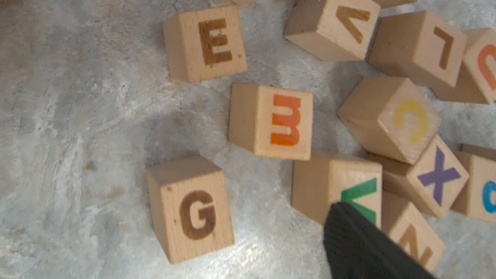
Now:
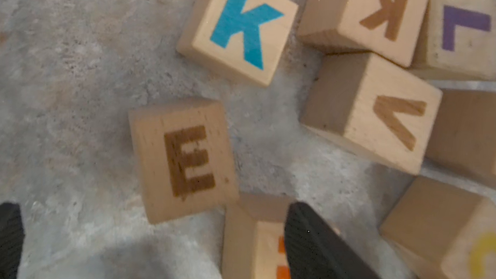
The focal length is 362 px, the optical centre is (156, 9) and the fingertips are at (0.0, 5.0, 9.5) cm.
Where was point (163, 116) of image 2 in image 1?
[197, 11]
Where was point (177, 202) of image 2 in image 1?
[207, 68]
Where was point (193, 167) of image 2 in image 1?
[217, 46]
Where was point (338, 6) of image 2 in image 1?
out of view
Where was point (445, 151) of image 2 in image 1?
[382, 56]
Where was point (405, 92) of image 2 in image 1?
[357, 5]
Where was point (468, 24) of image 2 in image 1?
out of view
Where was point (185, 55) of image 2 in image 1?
out of view
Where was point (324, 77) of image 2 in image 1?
[301, 2]
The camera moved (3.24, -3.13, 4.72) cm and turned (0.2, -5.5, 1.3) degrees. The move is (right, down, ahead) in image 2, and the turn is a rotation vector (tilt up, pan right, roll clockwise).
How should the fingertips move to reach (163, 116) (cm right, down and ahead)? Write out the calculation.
Match in image 1: (197, 11)
Lens distortion: small
Corrected for the turn = (197, 11) rotated by (-0.2, 5.5, -1.3) degrees = (233, 11)
Disparity in y = 11 - 116 = -105 px
Pixels from centre = 11 - 9 = 2 px
Depth = (focal length × move down - pixels from centre × move ahead) / disparity = (362 × (-3.13) - 2 × 4.72) / (-105) = (-1133.06 - 9.44) / (-105) = -1142.5 / (-105) = 10.9 cm
Right of the camera ≈ 0.2 cm
Down from the camera ≈ 3.0 cm
Offset = (right, down, depth) - fingertips = (0.2, 3.0, 10.9) - (0.0, 5.0, 9.5) = (0.2, -2.0, 1.4) cm
Would the fingertips close on that exact spot? no
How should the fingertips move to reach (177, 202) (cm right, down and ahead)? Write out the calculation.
Match in image 1: (207, 68)
Lens distortion: small
Corrected for the turn = (207, 68) rotated by (-0.2, 5.5, -1.3) degrees = (244, 69)
Disparity in y = 69 - 202 = -133 px
Pixels from centre = 69 - 9 = 60 px
Depth = (focal length × move down - pixels from centre × move ahead) / disparity = (362 × (-3.13) - 60 × 4.72) / (-133) = (-1133.06 - 283.2) / (-133) = -1416.26 / (-133) = 10.6 cm
Right of the camera ≈ 0.6 cm
Down from the camera ≈ 5.3 cm
Offset = (right, down, depth) - fingertips = (0.6, 5.3, 10.6) - (0.0, 5.0, 9.5) = (0.6, 0.3, 1.1) cm
Would the fingertips close on that exact spot? maybe
